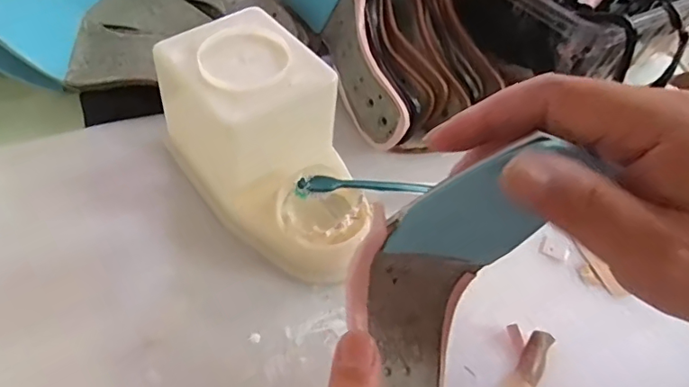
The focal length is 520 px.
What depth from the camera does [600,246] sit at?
19.8 centimetres

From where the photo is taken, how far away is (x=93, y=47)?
47.8cm

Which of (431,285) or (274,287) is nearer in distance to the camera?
(431,285)

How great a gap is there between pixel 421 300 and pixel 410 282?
0.45 inches

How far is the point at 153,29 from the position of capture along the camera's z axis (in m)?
0.501

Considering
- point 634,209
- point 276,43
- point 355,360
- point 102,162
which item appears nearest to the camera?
point 634,209

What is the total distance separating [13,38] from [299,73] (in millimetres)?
285

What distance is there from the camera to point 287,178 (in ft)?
1.288

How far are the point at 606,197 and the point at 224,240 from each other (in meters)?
0.278

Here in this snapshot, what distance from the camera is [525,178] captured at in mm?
191

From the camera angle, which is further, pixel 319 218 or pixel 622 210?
pixel 319 218

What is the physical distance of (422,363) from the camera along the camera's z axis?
24.9 centimetres

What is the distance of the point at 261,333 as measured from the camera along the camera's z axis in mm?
358

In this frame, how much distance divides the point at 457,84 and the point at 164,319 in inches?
12.32

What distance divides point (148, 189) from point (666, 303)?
35.5 cm

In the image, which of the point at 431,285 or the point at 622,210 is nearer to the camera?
the point at 622,210

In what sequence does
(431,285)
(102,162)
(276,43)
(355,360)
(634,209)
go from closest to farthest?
(634,209) < (355,360) < (431,285) < (276,43) < (102,162)

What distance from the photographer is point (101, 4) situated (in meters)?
0.508

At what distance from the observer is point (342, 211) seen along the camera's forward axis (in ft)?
1.312

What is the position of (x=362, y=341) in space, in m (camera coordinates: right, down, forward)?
(0.006, 0.061, 0.215)

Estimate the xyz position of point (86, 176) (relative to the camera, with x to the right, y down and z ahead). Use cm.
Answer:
(-22.0, -1.4, 41.8)

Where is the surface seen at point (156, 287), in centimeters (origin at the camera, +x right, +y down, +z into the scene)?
(-14.0, 7.0, 37.1)

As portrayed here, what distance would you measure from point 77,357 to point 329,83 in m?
0.256
